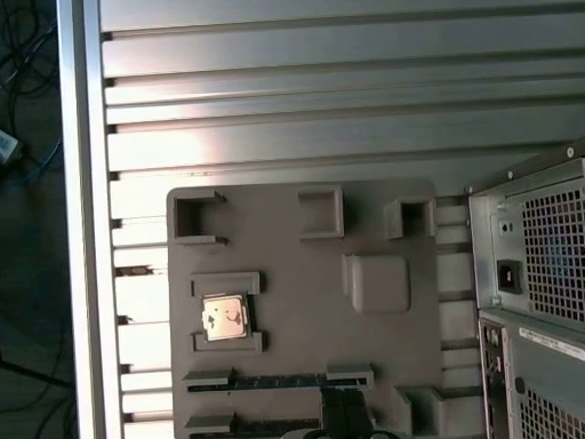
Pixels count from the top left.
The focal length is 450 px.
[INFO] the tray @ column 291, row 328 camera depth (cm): 36.4
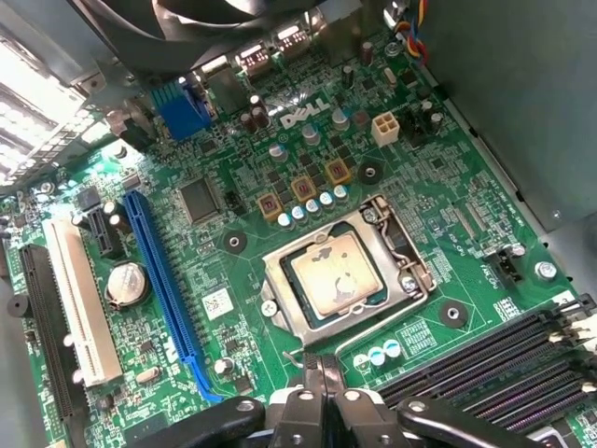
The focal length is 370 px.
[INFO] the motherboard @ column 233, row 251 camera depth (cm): 18.3
